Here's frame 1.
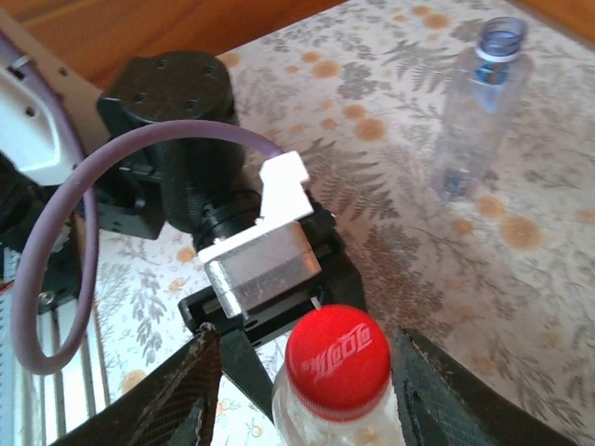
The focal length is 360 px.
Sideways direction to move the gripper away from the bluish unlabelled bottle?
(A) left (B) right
A
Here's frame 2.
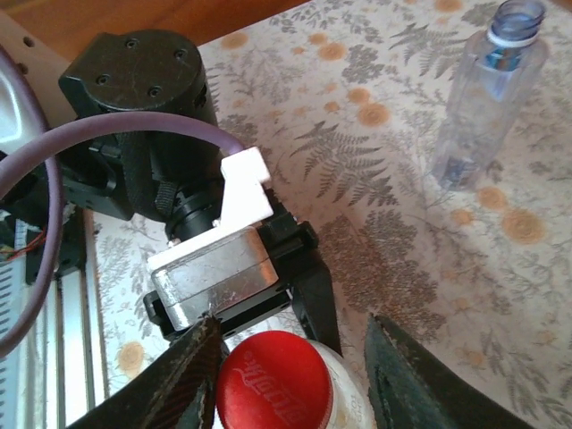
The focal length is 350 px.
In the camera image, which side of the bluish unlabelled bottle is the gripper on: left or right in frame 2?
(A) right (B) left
B
